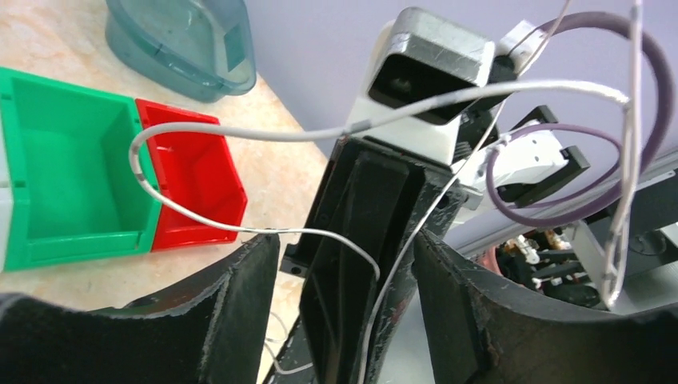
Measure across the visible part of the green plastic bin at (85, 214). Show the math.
Actual span ≈ 18.1 cm
Edge pixels: (78, 86), (83, 260)
Span in the image = √((83 - 78)² + (260 - 86)²) = 174 px
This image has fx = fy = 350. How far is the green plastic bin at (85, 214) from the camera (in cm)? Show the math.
Depth = focal length · actual span / span in the image = 350 · 18.1 / 174 = 36.4 cm
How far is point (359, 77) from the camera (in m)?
0.83
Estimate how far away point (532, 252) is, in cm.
139.2
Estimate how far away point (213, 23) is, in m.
0.76
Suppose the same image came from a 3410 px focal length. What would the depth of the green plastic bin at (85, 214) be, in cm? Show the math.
Depth = focal length · actual span / span in the image = 3410 · 18.1 / 174 = 354.7 cm
